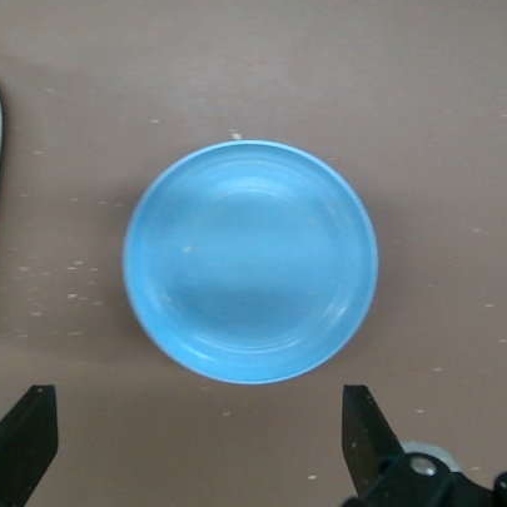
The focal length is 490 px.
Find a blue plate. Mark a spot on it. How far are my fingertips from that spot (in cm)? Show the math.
Where the fingertips would meet: pixel (201, 395), depth: about 16.4 cm
Blue plate: pixel (250, 256), depth: about 40.0 cm
Forward = object depth - fingertip depth = 40.0 - 16.4 = 23.6 cm
Right of the fingertips: about 2.6 cm
Down from the fingertips: about -2.6 cm
Straight-line distance = sqrt(forward^2 + right^2 + down^2) = sqrt(23.6^2 + 2.6^2 + (-2.6)^2) = 23.9 cm
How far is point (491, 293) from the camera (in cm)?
41.0
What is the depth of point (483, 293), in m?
0.41
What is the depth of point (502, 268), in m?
0.41
